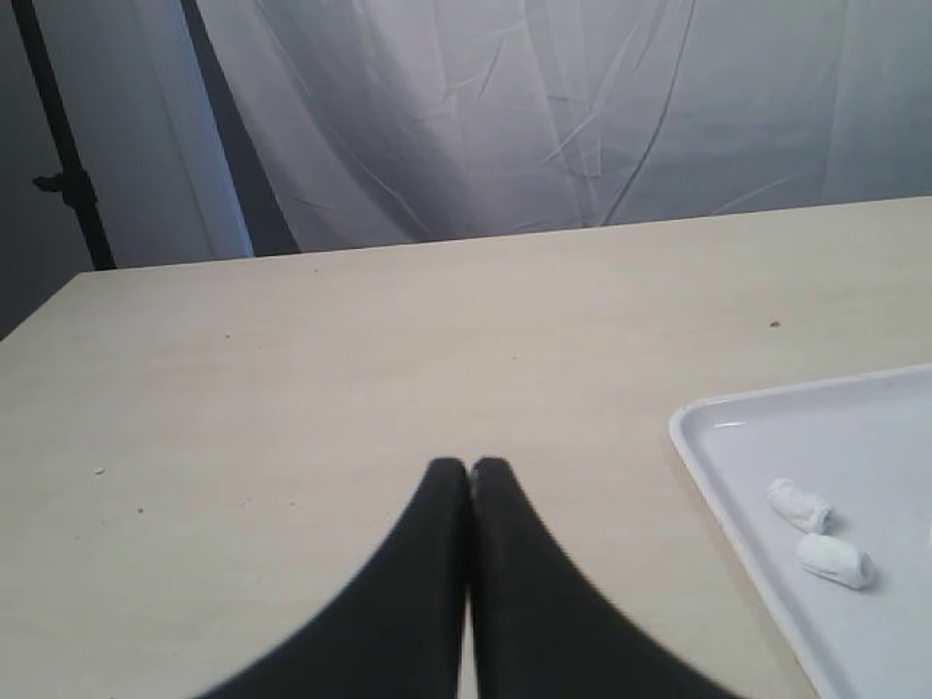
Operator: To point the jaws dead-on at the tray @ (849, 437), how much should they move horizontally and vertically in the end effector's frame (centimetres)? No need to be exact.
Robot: In the end effector's frame, pointing the fingers straight at the tray @ (849, 437) calls for a shift of 21 cm right and 13 cm down.
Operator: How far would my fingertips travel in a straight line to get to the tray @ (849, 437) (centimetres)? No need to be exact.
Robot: The straight-line distance between the gripper tips and the tray @ (849, 437) is 34 cm.
